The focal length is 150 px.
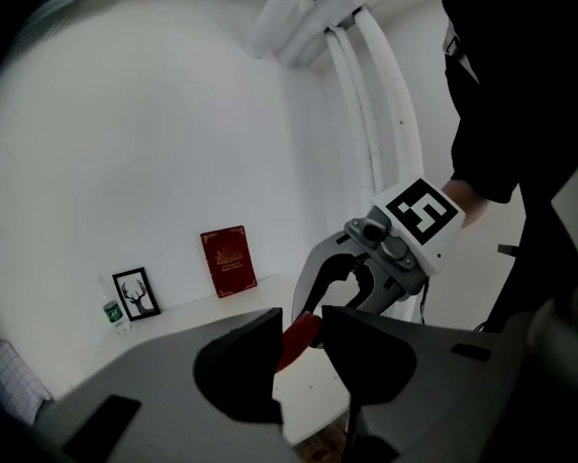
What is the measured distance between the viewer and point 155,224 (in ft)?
1.601

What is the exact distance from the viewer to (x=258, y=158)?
656mm

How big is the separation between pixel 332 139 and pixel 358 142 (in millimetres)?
386

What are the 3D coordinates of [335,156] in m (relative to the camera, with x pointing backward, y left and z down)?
(-0.874, -0.294, -0.478)

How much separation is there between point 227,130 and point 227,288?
680 mm

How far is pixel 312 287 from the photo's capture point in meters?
0.139

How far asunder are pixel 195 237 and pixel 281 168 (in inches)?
19.61

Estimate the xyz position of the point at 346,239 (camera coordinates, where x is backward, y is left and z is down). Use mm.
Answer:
(-153, -60, 8)

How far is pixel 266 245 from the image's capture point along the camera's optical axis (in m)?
0.712

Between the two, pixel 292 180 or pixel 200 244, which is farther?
pixel 292 180

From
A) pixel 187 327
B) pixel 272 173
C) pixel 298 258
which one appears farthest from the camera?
pixel 298 258

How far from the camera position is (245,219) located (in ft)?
2.153

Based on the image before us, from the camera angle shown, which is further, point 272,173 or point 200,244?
point 272,173

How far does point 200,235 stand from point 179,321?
1.089 feet

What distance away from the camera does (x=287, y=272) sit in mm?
777

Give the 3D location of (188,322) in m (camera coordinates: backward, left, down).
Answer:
(-0.436, 0.353, 0.319)

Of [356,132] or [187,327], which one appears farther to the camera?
[356,132]

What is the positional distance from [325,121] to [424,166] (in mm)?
636

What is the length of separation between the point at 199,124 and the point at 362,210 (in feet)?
2.594

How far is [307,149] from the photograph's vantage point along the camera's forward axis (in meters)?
0.774

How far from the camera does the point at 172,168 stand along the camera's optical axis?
1.621 feet

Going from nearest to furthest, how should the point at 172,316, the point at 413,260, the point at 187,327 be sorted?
1. the point at 413,260
2. the point at 187,327
3. the point at 172,316

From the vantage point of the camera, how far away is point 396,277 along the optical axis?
0.115 m
